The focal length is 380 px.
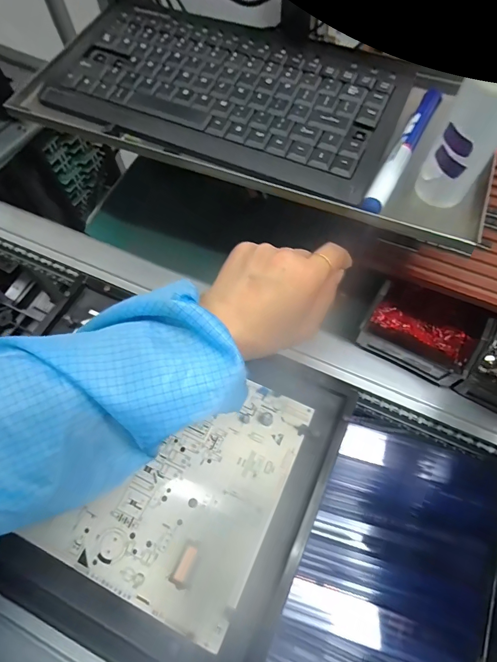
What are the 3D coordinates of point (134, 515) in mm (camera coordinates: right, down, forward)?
(-100, 163, 338)

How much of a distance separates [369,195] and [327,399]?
0.633ft

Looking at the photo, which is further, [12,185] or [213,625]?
[12,185]

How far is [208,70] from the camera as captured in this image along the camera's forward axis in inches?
13.44

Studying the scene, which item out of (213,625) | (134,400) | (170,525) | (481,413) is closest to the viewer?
(134,400)

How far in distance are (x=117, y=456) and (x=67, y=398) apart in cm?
6.8

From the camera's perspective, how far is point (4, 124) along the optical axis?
61.1 centimetres

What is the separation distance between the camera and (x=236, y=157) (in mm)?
304

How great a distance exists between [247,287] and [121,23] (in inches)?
12.09

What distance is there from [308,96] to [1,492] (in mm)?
364

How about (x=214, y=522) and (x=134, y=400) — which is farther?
(x=214, y=522)

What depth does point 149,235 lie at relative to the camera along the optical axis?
1.689ft

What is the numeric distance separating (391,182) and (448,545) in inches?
14.02

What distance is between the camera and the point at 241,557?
32.4 centimetres

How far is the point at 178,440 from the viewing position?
36.6 cm

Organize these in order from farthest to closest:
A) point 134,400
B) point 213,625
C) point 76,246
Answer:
point 76,246, point 213,625, point 134,400

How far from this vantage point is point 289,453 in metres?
0.36

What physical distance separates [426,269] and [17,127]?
64.4cm

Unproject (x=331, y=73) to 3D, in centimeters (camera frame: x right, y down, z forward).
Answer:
(7.2, -22.3, 33.1)

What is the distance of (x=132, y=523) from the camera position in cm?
33.6

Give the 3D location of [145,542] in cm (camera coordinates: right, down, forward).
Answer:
(-8.8, 18.1, 32.9)

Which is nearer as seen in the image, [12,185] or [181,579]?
[181,579]

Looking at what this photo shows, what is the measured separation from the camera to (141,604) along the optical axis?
1.017 feet
